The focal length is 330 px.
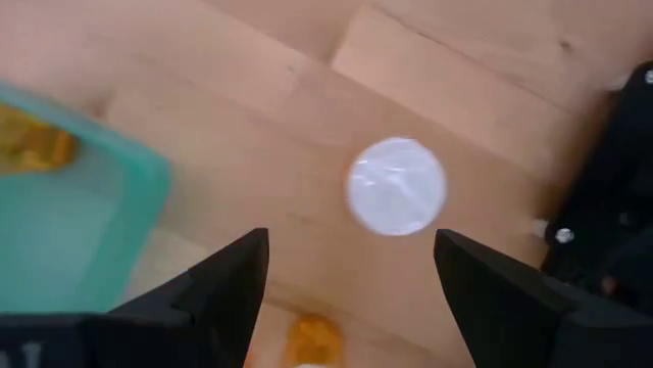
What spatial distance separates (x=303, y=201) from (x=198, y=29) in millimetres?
129

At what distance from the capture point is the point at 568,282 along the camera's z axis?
20.7cm

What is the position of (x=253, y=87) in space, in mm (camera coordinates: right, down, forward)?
(-46, -61, 212)

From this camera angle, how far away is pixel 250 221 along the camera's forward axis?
219 millimetres

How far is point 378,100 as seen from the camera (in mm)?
214

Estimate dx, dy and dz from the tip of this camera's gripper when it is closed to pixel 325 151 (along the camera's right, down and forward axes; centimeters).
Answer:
(-1.0, -3.8, 10.7)

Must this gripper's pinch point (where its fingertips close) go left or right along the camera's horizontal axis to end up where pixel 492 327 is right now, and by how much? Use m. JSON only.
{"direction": "right", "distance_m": 0.028}

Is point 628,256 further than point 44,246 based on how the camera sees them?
No

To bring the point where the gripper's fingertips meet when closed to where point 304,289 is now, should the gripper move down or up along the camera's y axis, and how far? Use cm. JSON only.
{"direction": "down", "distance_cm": 5.5}

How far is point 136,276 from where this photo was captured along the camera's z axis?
0.22 m

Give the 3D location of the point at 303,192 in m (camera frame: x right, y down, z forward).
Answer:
(-0.014, 0.007, 0.218)

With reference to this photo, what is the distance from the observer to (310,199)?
0.718ft

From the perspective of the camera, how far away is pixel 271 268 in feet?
0.73

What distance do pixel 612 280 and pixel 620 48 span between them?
0.488 feet

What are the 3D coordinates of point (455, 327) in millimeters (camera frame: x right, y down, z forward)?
(91, 101, 228)

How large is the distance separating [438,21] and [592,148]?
134 mm

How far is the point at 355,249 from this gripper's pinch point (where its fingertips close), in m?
0.12

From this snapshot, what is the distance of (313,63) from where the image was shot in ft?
0.69

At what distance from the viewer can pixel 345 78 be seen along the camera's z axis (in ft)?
0.70

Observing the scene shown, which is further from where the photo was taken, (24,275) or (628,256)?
(24,275)

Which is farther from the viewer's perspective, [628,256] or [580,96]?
[580,96]

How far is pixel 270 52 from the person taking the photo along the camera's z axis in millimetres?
211

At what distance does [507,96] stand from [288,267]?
7.23 inches

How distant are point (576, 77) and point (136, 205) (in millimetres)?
302

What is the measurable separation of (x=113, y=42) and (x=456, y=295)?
0.787ft
